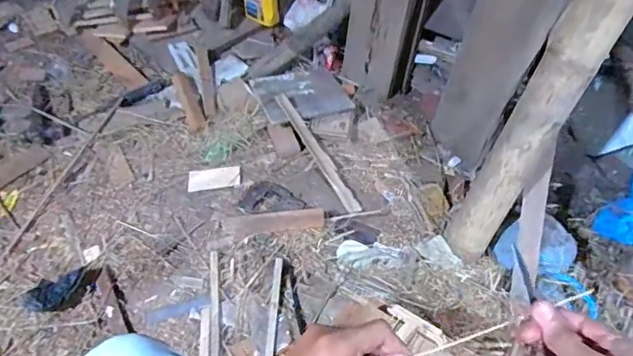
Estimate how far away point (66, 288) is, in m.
0.905
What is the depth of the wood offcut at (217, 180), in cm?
111.1
